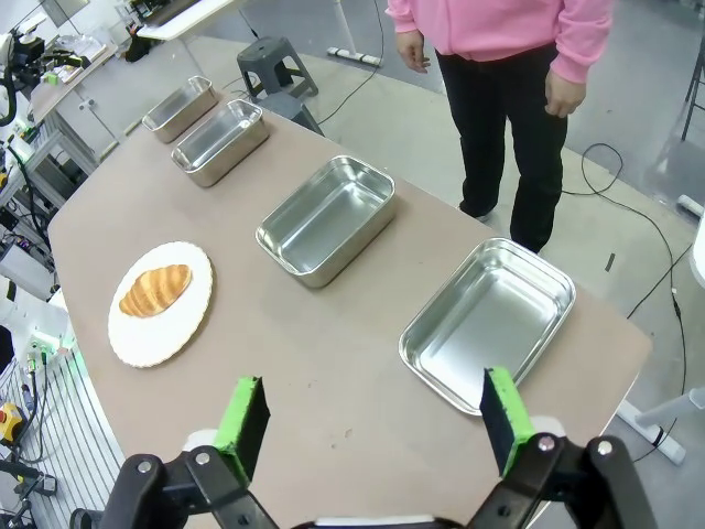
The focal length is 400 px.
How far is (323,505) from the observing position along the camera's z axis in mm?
393

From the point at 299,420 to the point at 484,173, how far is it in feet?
3.726

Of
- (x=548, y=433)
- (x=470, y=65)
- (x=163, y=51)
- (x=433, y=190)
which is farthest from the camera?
(x=163, y=51)

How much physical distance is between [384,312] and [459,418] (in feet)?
0.524

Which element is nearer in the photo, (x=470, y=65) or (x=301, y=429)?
(x=301, y=429)

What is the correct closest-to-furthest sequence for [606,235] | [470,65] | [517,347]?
[517,347] → [470,65] → [606,235]

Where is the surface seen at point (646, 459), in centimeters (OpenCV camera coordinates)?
(93.9, 59.8, 92.5)

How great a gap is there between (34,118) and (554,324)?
8.813 ft

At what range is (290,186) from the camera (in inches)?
25.45

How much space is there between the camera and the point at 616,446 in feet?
0.292

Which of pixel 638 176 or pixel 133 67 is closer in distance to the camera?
pixel 638 176

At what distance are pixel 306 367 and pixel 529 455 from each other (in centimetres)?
40.8

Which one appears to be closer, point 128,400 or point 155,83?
point 128,400

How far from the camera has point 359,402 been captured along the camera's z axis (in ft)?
1.458

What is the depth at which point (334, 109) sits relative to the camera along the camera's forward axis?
2.215 metres

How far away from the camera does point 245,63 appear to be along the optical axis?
78.87 inches

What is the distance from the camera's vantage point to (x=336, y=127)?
2129 millimetres

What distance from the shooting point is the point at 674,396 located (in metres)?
1.003

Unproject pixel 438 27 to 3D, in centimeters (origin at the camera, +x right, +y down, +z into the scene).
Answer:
(18.1, -51.8, 71.6)

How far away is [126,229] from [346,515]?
26.65 inches

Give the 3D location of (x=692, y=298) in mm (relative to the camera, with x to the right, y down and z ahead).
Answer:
(1305, 98, 1128)

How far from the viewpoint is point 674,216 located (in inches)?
51.01

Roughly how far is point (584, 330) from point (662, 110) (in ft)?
6.740
